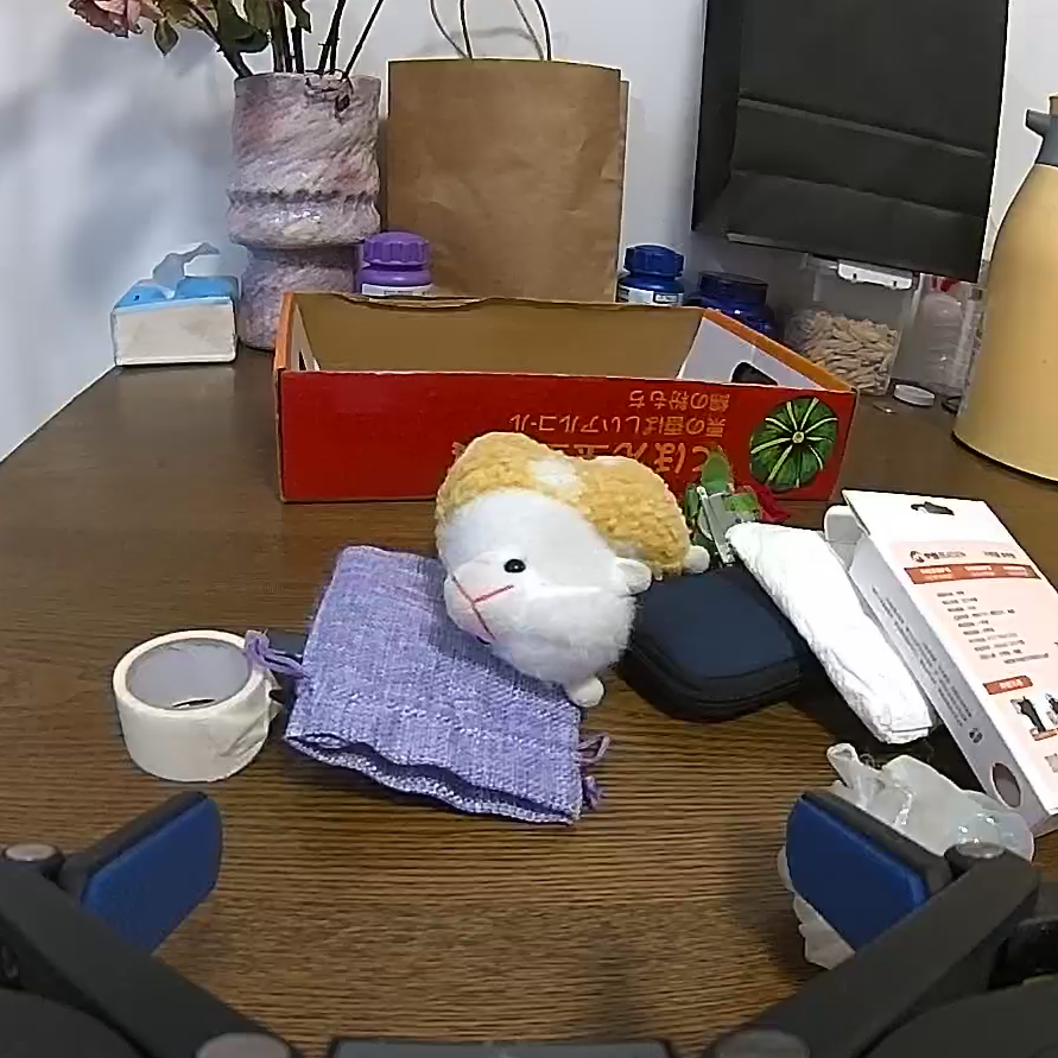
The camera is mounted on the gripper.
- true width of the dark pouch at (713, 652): 66 mm.
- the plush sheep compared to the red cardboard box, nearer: The plush sheep.
